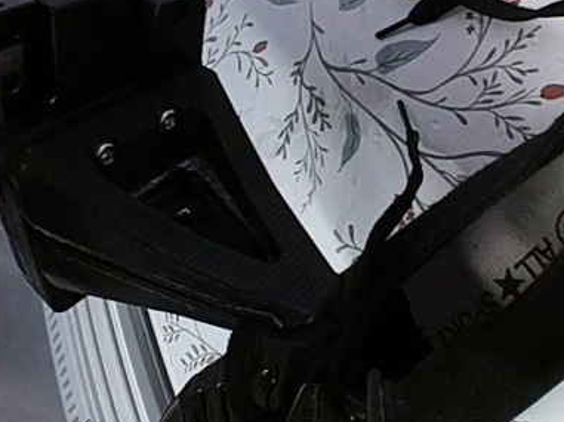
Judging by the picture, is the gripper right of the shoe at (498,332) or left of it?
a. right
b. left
b.
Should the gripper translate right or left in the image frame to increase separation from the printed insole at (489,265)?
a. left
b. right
a.
